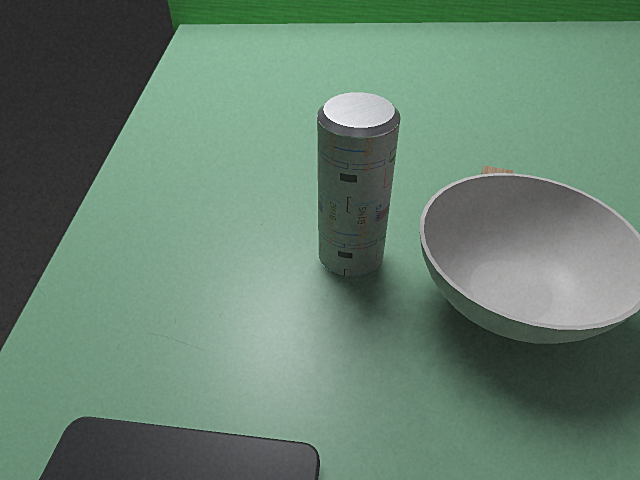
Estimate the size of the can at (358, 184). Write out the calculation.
Physical size ≈ 13.7 cm
Opposite edges: (358, 92), (358, 276)
Apparent size = 276 - 92 = 184 px
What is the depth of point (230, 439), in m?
0.281
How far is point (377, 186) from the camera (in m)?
0.320
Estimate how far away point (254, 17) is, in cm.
77.0
